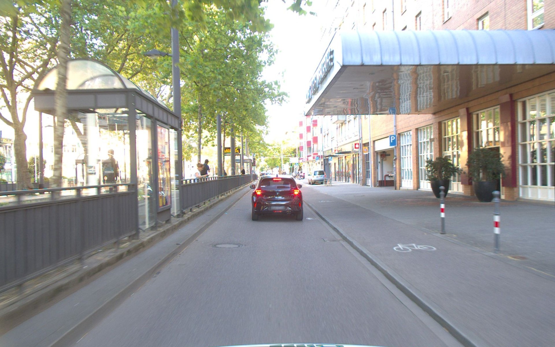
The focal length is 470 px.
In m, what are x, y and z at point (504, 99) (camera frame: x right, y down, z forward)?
(8.94, -2.73, 18.77)

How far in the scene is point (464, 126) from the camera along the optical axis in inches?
885

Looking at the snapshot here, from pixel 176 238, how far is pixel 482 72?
36.6 ft

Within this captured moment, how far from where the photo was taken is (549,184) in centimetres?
1643

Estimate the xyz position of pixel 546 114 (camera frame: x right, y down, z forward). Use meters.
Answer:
(9.36, -1.89, 16.54)

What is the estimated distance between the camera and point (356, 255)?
9.18 meters

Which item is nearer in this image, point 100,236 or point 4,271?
point 4,271

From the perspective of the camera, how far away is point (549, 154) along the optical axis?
18346 millimetres

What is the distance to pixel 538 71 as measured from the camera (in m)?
16.6

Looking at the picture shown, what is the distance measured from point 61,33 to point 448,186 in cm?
1922

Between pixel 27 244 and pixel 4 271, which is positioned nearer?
pixel 4 271

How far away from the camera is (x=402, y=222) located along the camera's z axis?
13490mm

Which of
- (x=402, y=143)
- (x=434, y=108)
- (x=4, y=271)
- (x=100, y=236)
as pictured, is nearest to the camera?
(x=4, y=271)

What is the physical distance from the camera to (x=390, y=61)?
46.6ft

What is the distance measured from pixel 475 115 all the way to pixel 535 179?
5.03 metres

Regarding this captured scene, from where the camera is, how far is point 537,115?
17014mm

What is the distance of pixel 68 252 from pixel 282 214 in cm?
926

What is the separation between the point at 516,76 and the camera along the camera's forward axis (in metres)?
16.0

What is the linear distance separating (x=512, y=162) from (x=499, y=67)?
512cm

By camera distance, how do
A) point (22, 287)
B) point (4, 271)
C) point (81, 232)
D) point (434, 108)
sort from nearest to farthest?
1. point (4, 271)
2. point (22, 287)
3. point (81, 232)
4. point (434, 108)

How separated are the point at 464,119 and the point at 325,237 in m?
13.9

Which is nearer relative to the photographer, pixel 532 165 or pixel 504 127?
pixel 532 165

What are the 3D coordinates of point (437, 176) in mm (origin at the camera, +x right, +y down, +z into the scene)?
(7510, 258, 22495)
